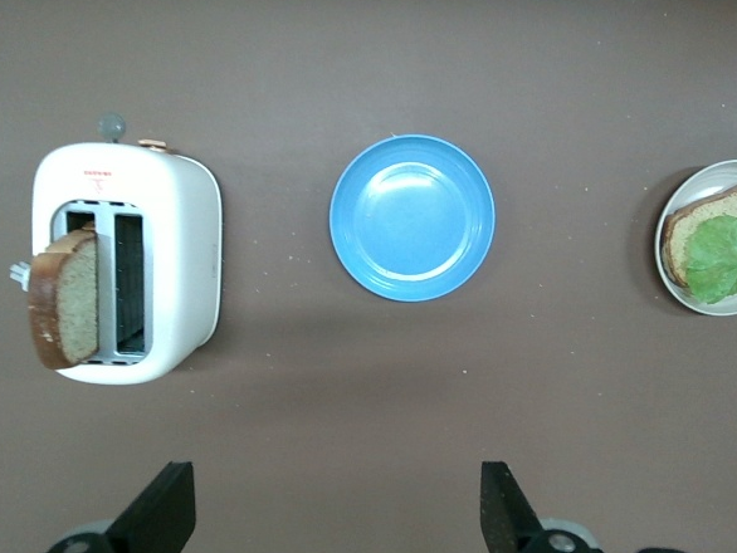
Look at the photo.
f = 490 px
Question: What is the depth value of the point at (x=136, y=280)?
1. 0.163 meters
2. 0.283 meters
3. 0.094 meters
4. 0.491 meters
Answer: 4

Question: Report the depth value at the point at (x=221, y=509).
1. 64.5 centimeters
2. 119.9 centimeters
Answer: 1

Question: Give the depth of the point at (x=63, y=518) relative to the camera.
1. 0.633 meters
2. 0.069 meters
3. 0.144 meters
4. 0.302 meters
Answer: 1

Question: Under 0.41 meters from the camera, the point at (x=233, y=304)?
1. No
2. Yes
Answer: 1

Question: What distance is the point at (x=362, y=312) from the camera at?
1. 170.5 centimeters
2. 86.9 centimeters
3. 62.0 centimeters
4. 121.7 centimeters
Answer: 3

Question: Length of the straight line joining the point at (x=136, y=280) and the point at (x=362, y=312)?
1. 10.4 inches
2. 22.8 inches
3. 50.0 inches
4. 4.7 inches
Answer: 1

